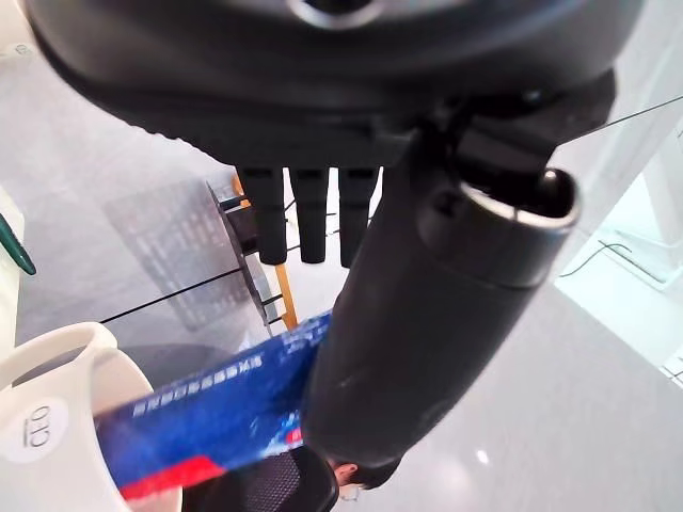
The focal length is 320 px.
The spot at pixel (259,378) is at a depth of 11.9 centimetres.
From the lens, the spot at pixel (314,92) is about 4.4 centimetres away.
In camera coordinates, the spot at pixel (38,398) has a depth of 11.9 centimetres.
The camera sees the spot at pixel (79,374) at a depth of 12.7 centimetres.
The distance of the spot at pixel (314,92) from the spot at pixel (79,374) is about 14.5 centimetres.
